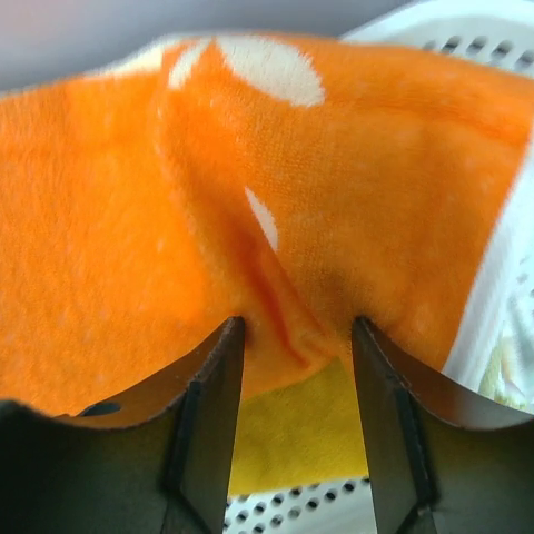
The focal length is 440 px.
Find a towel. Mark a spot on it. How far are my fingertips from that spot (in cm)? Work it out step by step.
Where the fingertips would meet: at (297, 328), depth ≈ 14.9 cm
Towel: at (299, 184), depth ≈ 14.5 cm
Forward = object depth - fingertip depth = 14.5 - 14.9 = -0.4 cm
Right of the fingertips ≈ 0.1 cm
Down from the fingertips ≈ -4.8 cm
Straight-line distance = √(forward² + right² + down²) = √((-0.4)² + 0.1² + (-4.8)²) = 4.8 cm
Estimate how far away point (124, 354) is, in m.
0.160
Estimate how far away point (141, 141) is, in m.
0.163
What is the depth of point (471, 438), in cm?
4.7
